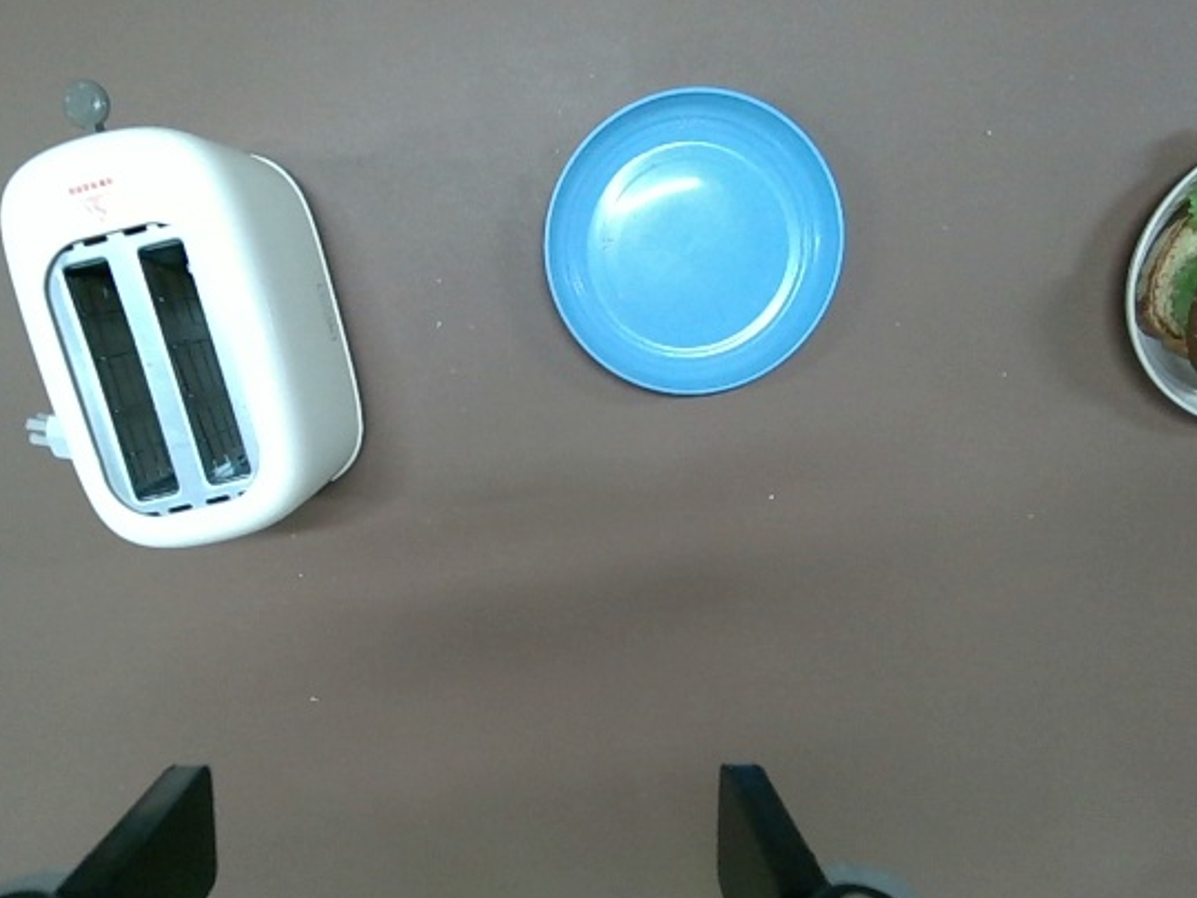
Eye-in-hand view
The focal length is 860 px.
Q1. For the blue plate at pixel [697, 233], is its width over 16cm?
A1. yes

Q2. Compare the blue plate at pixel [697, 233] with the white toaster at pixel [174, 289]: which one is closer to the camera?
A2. white toaster

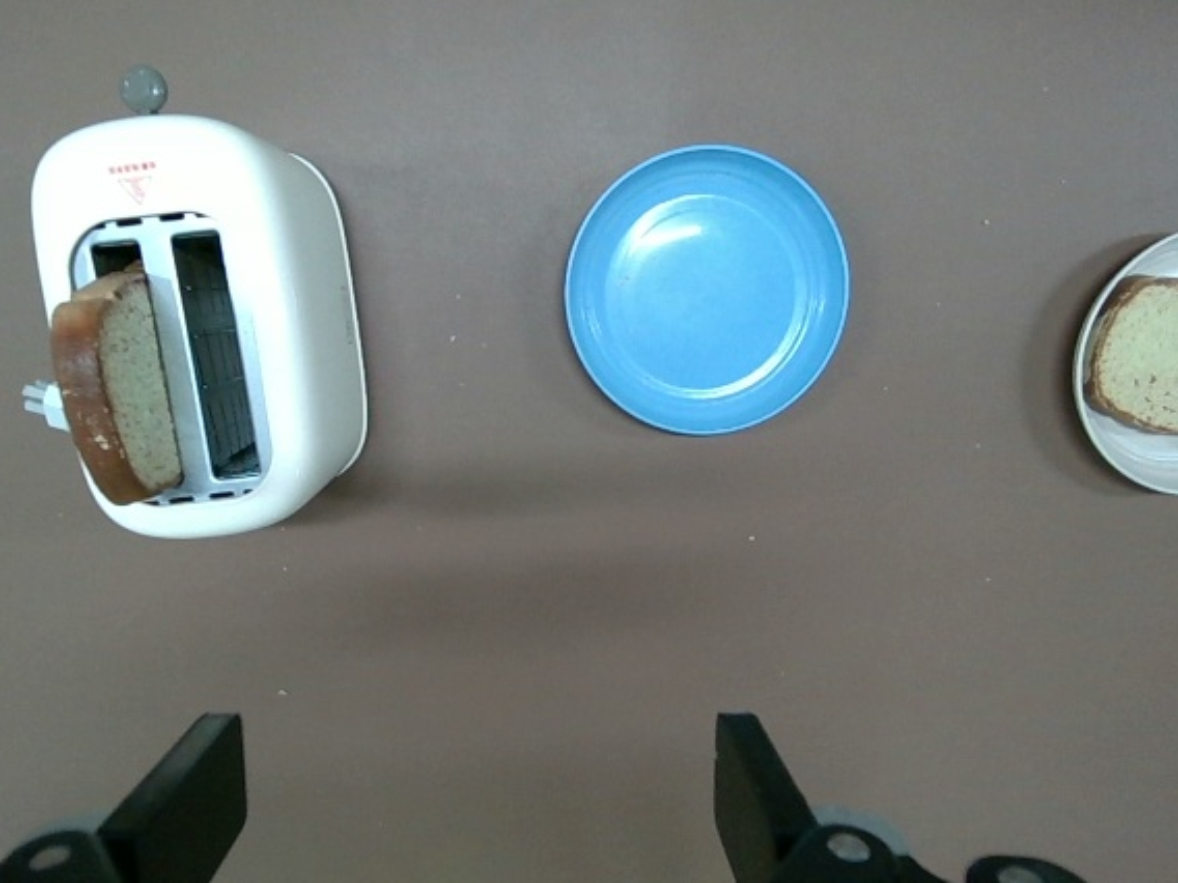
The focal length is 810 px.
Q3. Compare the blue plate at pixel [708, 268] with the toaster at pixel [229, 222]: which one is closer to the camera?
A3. toaster

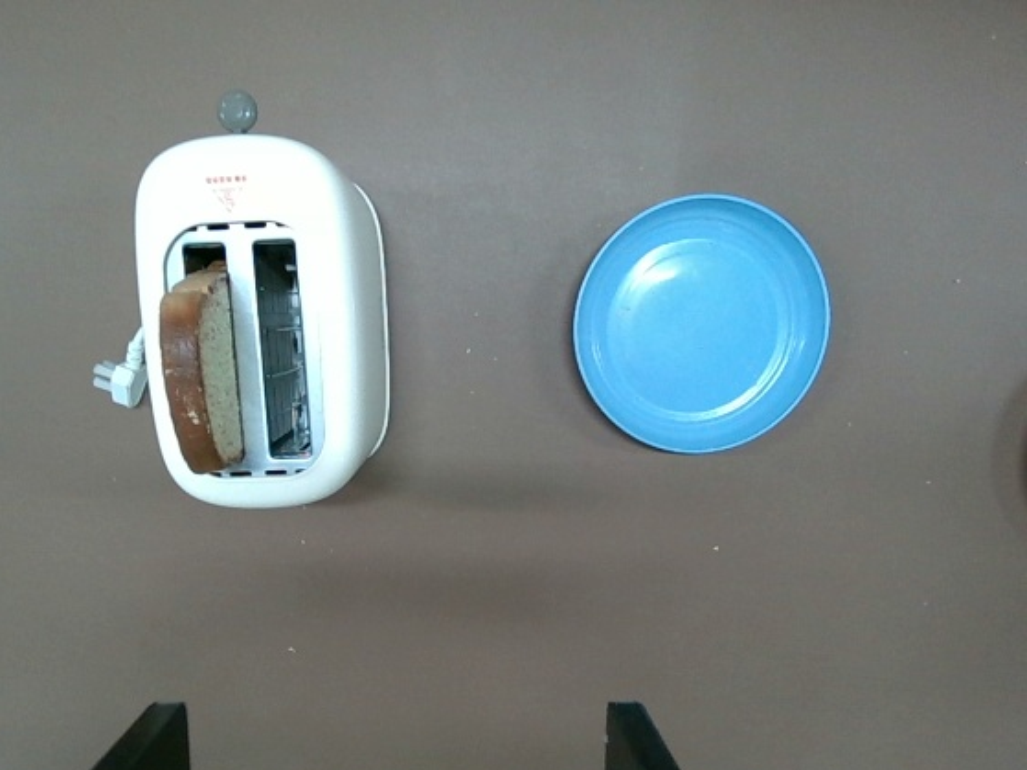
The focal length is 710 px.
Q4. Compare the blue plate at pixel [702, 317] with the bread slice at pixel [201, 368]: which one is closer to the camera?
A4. bread slice

